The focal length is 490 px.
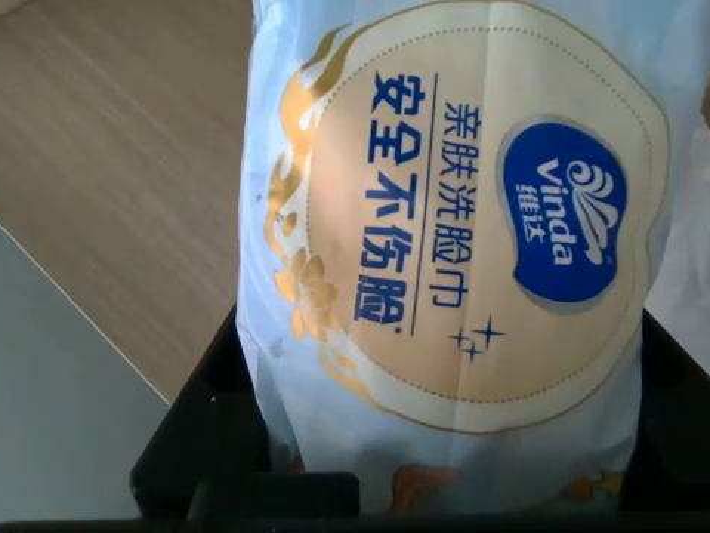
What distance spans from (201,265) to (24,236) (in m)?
0.127

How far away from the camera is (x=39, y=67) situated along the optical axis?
39.5 centimetres

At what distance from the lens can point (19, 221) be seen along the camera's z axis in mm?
350

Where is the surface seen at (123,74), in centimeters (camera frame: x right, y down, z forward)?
(-18.5, -15.4, 39.6)

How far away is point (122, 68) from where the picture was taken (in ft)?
1.303

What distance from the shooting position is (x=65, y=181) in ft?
1.186

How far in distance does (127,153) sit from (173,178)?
0.042 m

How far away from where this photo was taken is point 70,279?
1.102 ft

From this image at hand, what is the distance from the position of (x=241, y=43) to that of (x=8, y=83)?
0.183 m

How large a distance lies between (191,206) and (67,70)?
164mm

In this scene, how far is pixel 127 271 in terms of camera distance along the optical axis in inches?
13.33

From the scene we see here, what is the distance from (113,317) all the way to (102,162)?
12.2cm

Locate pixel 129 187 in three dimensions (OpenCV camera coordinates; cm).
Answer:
(-16.4, -5.8, 36.1)

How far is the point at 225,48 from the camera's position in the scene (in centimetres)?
41.0

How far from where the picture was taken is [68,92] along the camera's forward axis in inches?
15.29

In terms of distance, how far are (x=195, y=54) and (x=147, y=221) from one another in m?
0.155

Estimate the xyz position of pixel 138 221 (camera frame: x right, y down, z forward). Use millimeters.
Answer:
(-154, -32, 352)

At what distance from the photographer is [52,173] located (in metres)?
0.363
